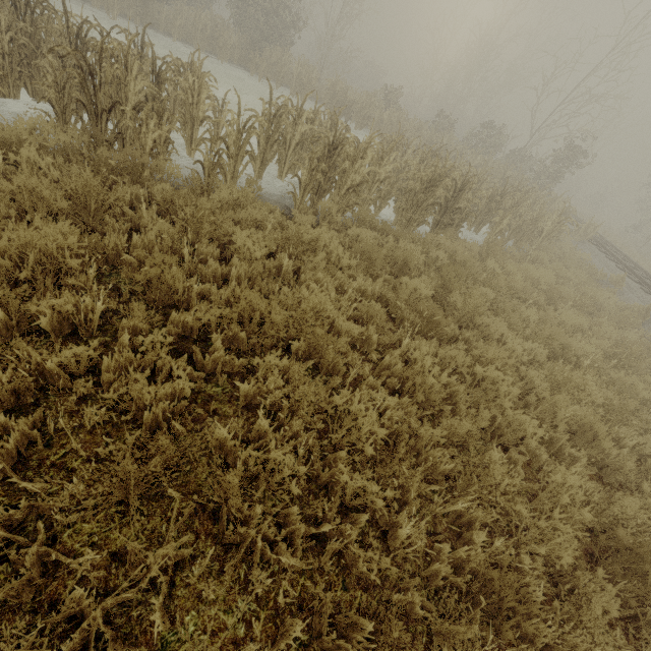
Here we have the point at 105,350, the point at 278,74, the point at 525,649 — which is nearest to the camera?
the point at 525,649

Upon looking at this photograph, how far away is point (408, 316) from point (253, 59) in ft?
68.5

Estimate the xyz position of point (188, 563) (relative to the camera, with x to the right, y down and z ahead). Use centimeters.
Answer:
(-95, 165, 226)

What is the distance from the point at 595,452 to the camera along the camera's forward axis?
436cm

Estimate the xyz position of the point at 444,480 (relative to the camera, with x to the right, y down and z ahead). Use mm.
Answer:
(1243, 1627, 3414)

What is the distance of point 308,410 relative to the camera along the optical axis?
3113 millimetres

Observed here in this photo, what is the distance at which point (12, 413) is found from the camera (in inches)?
99.0

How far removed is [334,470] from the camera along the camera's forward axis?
112 inches

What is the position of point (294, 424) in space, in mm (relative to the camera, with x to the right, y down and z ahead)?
(-279, 891, 2924)

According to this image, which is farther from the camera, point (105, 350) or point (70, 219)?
point (70, 219)

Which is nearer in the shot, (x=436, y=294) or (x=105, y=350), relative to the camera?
(x=105, y=350)

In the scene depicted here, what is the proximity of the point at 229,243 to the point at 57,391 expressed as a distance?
3.16 metres

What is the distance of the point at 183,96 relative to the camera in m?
6.66

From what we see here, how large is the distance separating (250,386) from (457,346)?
370cm

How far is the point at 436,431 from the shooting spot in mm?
3719

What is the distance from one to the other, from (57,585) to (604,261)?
18.9 m

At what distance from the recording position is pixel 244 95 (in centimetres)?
1518

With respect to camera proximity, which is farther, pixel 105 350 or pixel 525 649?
pixel 105 350

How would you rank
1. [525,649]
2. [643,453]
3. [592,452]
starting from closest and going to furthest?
1. [525,649]
2. [592,452]
3. [643,453]

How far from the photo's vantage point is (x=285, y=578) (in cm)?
240

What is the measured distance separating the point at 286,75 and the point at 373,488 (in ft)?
77.9

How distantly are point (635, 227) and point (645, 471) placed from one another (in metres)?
31.1
